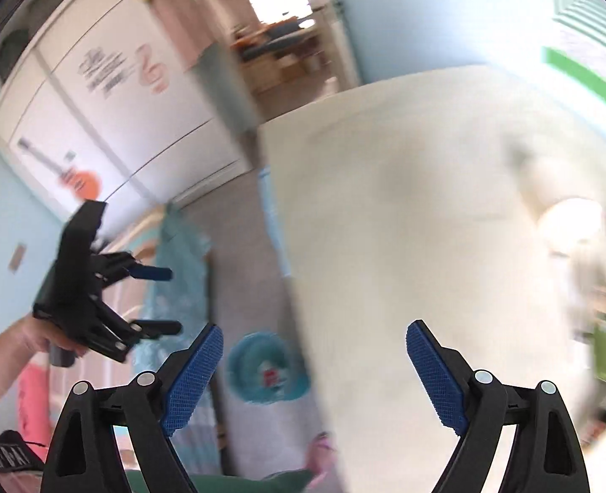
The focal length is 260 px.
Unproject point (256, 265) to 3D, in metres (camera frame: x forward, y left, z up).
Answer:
(1.311, 0.240, -0.097)

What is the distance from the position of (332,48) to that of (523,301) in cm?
181.7

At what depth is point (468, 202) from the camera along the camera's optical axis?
0.266 metres

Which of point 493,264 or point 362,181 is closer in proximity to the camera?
point 493,264

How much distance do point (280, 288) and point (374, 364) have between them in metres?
0.990

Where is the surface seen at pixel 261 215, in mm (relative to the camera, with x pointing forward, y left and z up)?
(1524, 249, 186)

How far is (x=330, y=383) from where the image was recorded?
0.698ft

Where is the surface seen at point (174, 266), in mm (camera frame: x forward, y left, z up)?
(1043, 573, -84)

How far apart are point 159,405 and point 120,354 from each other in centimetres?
17.0

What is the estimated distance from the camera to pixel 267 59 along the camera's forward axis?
276.0 cm

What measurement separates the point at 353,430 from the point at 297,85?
349.3cm

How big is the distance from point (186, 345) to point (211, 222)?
978 millimetres

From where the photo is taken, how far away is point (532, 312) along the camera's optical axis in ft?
0.557

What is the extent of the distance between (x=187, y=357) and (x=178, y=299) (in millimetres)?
1027

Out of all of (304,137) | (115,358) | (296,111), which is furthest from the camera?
(296,111)

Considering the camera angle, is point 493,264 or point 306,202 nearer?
point 493,264

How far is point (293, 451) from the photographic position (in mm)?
741

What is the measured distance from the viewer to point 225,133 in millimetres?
1668

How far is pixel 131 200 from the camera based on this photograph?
71.53 inches

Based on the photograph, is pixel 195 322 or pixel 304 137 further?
pixel 195 322

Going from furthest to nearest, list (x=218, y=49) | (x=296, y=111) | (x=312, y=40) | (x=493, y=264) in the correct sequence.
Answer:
1. (x=312, y=40)
2. (x=218, y=49)
3. (x=296, y=111)
4. (x=493, y=264)

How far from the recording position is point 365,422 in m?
0.181

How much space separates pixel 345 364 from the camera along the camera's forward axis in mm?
219
